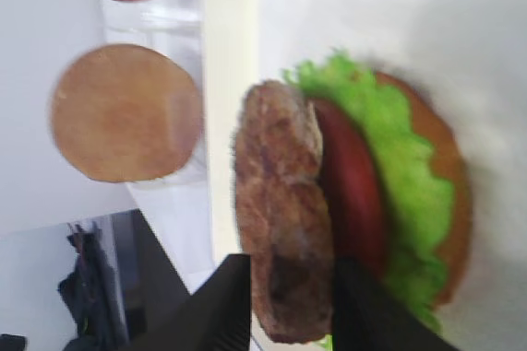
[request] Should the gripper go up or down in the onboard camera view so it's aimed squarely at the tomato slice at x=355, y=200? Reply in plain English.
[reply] Looks like up.
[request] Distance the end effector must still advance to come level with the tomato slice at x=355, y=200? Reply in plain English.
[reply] Approx. 1.2 centimeters.
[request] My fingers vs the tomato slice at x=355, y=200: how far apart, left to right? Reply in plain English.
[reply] Something like 1.7 centimeters to the right.
